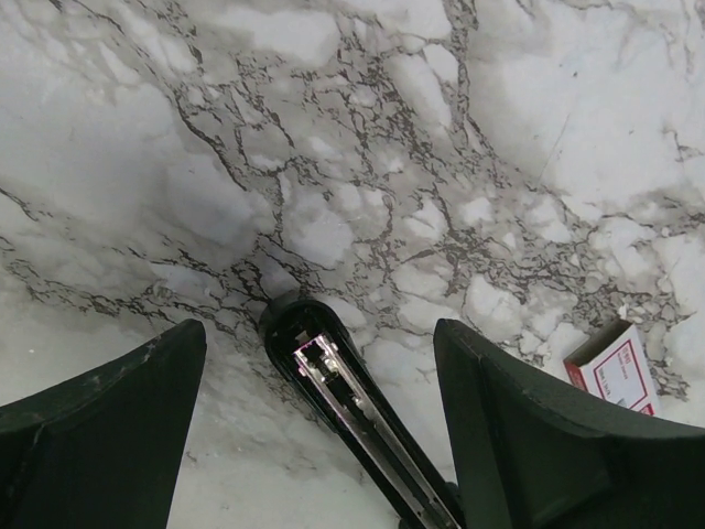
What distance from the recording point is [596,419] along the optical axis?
0.072 m

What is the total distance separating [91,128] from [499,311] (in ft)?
0.589

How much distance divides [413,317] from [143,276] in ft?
0.358

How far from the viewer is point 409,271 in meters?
0.200

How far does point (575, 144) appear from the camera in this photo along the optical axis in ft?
0.709

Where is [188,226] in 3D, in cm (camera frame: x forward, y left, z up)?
(16.5, 5.7, 1.3)

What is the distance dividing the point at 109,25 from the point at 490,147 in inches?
5.73

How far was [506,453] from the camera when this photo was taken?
0.089 meters

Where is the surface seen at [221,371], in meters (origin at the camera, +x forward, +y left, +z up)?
(0.181, 0.050, -0.041)

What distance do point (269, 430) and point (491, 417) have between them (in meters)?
0.121

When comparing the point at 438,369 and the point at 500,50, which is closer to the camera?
the point at 438,369

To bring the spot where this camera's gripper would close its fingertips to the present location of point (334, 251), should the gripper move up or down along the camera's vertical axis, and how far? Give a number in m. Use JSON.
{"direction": "up", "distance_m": 0.025}

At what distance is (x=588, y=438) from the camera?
2.37 inches

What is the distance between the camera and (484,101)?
0.195 meters

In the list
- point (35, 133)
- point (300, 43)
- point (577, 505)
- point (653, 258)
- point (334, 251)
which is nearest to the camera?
point (577, 505)

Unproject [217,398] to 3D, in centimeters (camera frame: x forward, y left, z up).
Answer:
(18.3, 5.2, -5.2)

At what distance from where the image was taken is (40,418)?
0.236 ft

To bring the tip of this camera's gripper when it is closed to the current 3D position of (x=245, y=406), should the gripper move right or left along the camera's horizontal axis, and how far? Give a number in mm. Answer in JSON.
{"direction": "left", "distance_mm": 33}

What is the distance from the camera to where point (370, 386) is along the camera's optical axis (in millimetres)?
177

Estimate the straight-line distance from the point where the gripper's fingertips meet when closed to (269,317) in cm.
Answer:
2.3

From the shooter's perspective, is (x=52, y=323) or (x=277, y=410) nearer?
(x=52, y=323)

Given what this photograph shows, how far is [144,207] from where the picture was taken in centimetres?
15.8

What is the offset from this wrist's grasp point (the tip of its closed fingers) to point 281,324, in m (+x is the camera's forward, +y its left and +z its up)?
(0.009, 0.014, 0.001)

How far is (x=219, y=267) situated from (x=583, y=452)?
13.7cm

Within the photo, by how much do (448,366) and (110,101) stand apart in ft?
0.429

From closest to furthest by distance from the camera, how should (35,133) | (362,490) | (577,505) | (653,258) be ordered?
(577,505)
(35,133)
(362,490)
(653,258)

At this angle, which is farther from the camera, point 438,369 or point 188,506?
point 188,506
